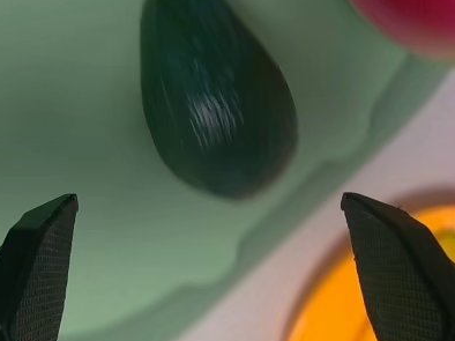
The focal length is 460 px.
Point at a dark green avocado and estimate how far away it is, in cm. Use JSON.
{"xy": [218, 106], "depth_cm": 17.4}
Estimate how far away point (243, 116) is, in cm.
17.6
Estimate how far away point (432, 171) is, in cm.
27.0
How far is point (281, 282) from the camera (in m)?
0.258
